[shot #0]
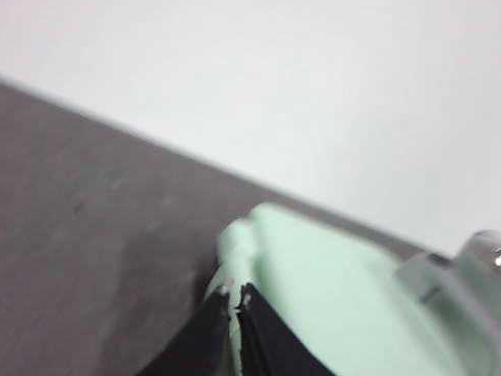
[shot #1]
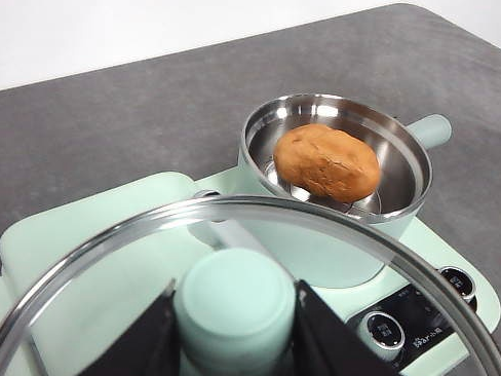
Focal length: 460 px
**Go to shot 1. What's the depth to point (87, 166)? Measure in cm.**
53.1 cm.

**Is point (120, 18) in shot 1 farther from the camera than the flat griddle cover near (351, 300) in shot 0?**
Yes.

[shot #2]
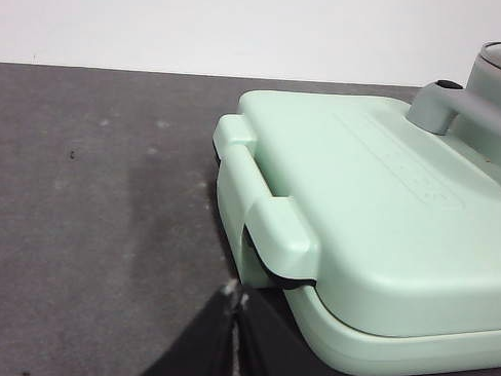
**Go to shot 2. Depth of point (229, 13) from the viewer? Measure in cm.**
68.7 cm.

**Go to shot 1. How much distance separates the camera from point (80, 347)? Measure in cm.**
29.3 cm.

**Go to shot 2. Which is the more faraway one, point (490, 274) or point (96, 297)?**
Point (96, 297).

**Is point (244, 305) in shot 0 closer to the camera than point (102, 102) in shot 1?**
Yes.

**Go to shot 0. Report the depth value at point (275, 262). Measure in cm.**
34.8 cm.

